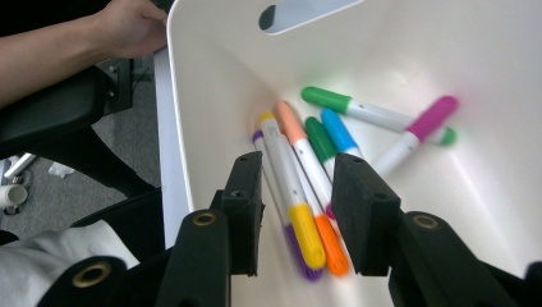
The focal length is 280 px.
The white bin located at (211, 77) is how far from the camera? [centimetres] 18.4 cm
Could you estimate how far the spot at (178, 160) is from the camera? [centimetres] 28.8 cm
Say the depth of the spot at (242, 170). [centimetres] 9.0 cm
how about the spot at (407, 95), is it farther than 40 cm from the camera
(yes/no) no
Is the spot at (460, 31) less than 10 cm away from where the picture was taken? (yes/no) no
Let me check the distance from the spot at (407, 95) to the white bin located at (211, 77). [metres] 0.177 m
